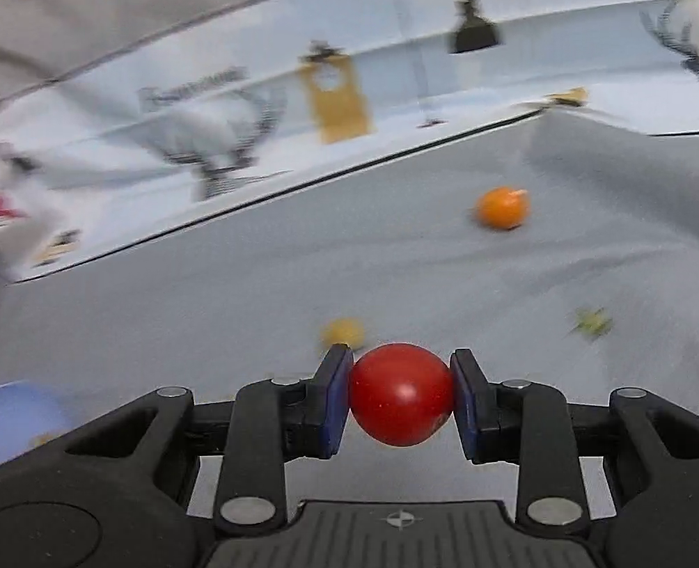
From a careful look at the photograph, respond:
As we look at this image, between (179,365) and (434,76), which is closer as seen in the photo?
(179,365)

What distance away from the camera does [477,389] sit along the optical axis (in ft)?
0.35

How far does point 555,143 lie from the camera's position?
0.44 meters

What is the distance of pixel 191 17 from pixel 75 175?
0.838ft

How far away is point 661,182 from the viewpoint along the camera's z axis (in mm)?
372

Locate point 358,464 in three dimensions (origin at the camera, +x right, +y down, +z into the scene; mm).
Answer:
(4, 111, 308)

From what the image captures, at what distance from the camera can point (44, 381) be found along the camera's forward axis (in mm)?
421

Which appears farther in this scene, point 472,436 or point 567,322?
point 567,322

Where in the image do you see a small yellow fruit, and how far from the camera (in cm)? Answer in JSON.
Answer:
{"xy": [343, 329], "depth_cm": 37.2}

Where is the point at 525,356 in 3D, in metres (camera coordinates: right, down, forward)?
(0.115, 0.049, 0.330)

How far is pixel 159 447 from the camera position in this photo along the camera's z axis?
77 mm

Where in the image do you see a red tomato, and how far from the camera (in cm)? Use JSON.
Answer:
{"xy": [402, 394], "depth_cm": 12.4}

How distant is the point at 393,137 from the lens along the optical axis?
0.56 meters

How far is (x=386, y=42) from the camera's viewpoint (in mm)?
520

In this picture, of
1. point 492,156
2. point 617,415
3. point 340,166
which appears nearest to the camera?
point 617,415

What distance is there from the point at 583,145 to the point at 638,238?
0.354ft

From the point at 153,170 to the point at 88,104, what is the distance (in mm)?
122

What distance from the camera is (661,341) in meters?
0.30

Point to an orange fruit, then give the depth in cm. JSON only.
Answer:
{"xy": [503, 207], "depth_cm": 40.9}

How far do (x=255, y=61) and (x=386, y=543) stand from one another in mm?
569

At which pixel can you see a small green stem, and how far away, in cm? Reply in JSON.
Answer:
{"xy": [592, 321], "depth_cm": 33.1}
